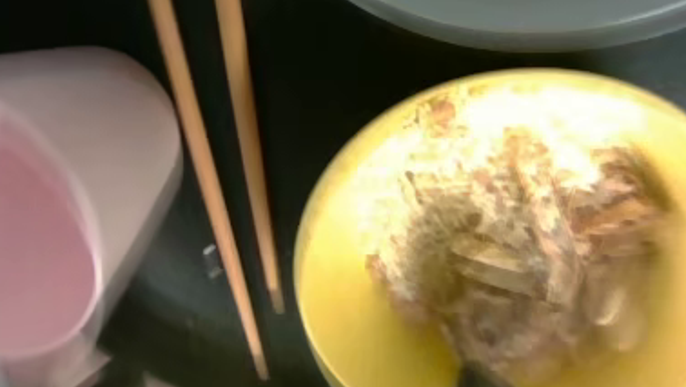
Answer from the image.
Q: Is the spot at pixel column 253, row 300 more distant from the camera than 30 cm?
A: No
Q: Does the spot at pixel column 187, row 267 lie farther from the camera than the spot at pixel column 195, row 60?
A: Yes
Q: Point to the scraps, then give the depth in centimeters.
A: column 518, row 237, 18 cm
